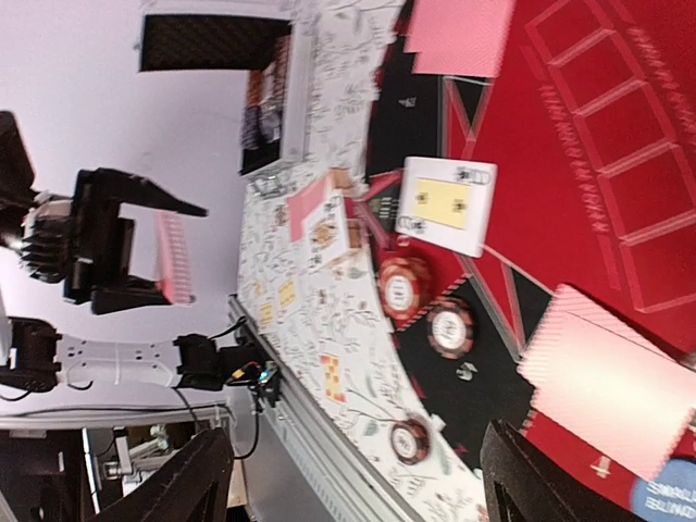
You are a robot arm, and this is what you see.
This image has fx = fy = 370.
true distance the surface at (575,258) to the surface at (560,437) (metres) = 0.10
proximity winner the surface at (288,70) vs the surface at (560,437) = surface at (560,437)
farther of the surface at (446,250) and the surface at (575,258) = surface at (446,250)
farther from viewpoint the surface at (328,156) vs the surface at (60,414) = surface at (60,414)
